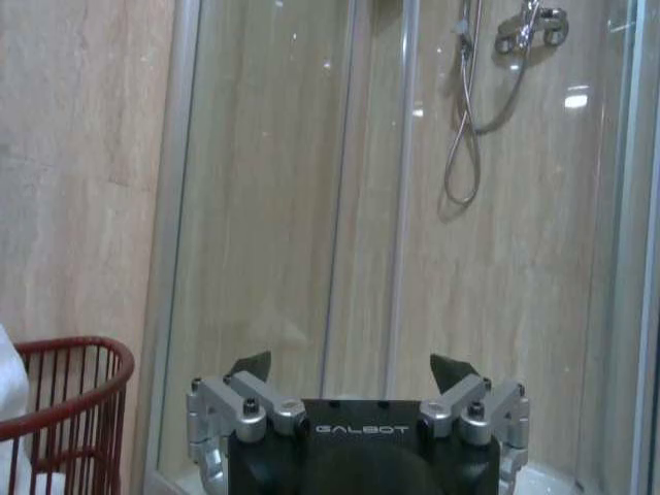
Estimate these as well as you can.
Let me know the depth of pixel [502, 290]. [inches] A rough figure will do.
41 in.

Could you estimate how much farther pixel [126, 72] is from the camera than pixel [337, 367]? [inches] A rough figure will do.
4 in.

Depth-wise, which is further back, pixel [197, 53] or pixel [343, 288]?
Pixel [197, 53].

